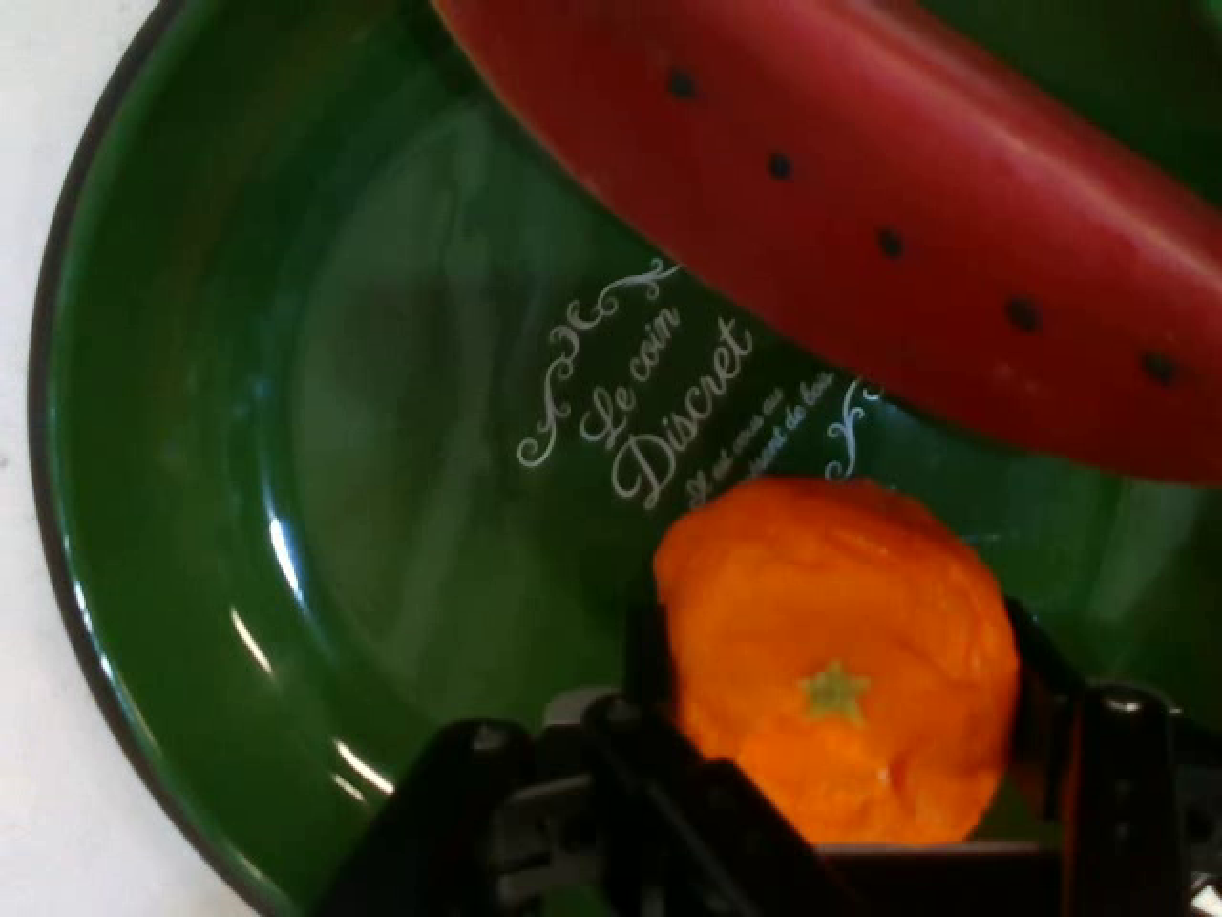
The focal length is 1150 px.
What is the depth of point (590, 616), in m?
0.23
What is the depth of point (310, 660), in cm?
23.1
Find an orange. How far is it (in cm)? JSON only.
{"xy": [846, 660], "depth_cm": 16.1}
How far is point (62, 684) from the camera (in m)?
0.24
